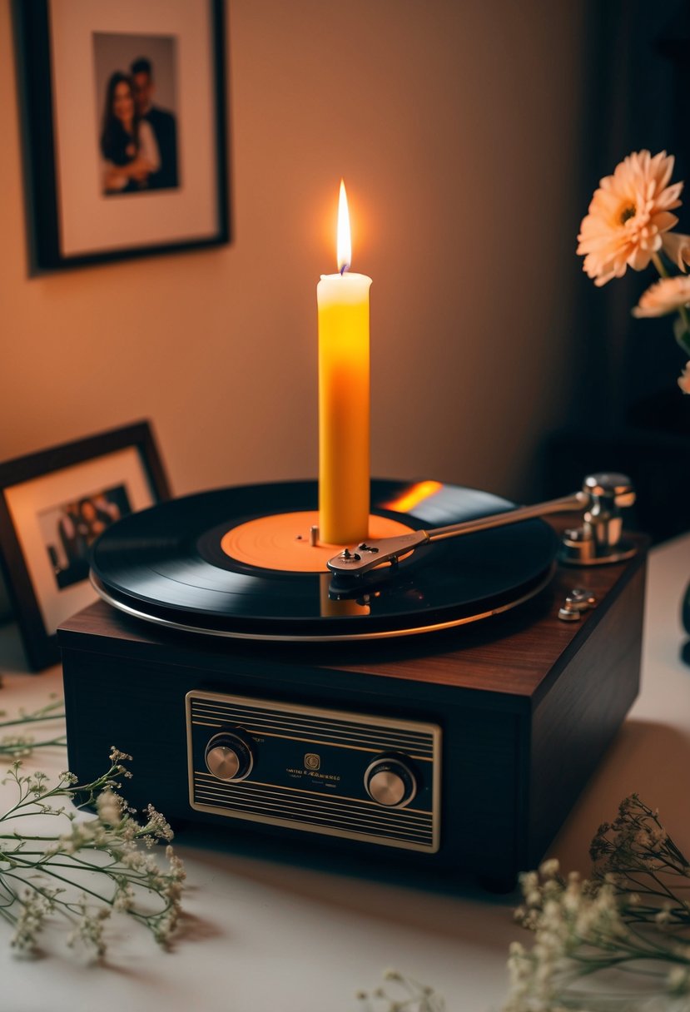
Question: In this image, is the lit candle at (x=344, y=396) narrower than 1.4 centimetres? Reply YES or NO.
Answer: NO

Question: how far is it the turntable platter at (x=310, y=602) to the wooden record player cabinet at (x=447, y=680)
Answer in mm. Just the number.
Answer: 109

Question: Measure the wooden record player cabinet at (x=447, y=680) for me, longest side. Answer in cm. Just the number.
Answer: 34.8

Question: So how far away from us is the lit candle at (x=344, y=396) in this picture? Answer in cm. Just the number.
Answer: 127.6

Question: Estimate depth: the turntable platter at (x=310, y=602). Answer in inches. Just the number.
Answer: 47.1

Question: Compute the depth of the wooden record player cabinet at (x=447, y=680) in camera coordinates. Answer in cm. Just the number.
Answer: 114.0

